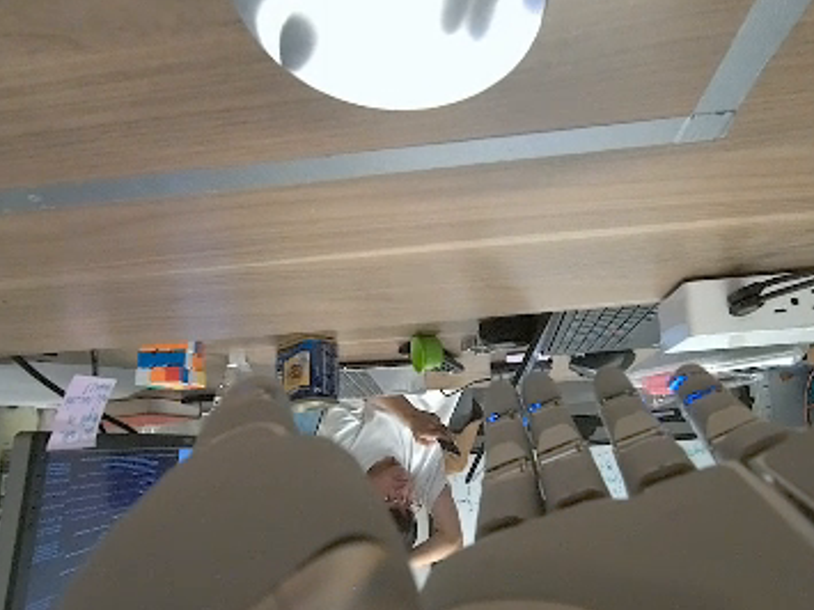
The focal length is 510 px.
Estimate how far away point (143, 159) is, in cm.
21.8
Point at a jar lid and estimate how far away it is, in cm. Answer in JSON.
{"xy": [384, 10], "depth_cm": 13.5}
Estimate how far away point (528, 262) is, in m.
0.36
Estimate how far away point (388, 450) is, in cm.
178.9
